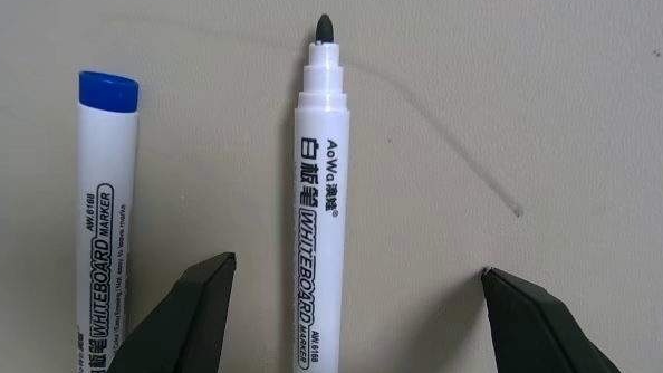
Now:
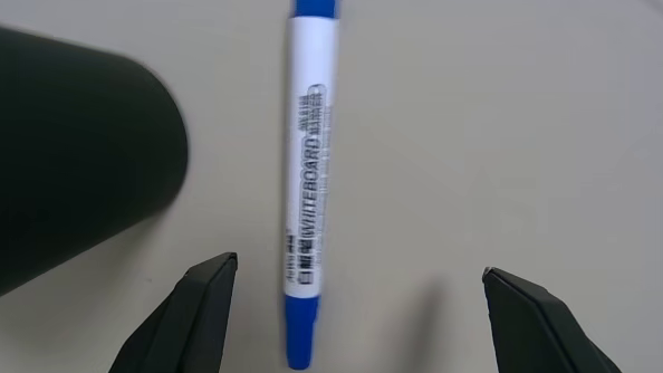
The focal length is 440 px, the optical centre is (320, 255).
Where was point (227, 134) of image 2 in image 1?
[13, 206]
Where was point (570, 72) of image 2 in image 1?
[386, 209]
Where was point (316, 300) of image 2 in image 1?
out of view
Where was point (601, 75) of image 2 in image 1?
[415, 217]
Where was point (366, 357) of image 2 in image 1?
out of view
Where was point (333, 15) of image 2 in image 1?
[129, 107]
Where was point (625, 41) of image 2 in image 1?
[439, 190]
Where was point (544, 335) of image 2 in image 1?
on the gripper
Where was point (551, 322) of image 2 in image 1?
on the gripper
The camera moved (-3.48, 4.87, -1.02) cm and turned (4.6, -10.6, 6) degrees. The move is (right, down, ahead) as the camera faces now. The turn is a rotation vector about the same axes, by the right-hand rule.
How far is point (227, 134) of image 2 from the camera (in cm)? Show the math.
Same point in image 1: (13, 206)
Lens distortion: small
Corrected for the turn = (13, 206) rotated by (-4.6, 10.6, -6) degrees = (121, 270)
Disparity in y = 270 - 134 = 136 px
Pixels from centre = 270 - 255 = 15 px
Depth = (focal length * move down - pixels from centre * move ahead) / disparity = (440 * 4.87 - 15 * (-1.02)) / 136 = (2142.8 - (-15.3)) / 136 = 2158.1 / 136 = 15.9 cm
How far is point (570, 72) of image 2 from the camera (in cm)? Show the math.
Same point in image 1: (386, 209)
Lens distortion: small
Corrected for the turn = (386, 209) rotated by (-4.6, 10.6, -6) degrees = (468, 232)
Disparity in y = 232 - 72 = 160 px
Pixels from centre = 232 - 255 = -23 px
Depth = (focal length * move down - pixels from centre * move ahead) / disparity = (440 * 4.87 - (-23) * (-1.02)) / 160 = (2142.8 - 23.46) / 160 = 2119.34 / 160 = 13.2 cm
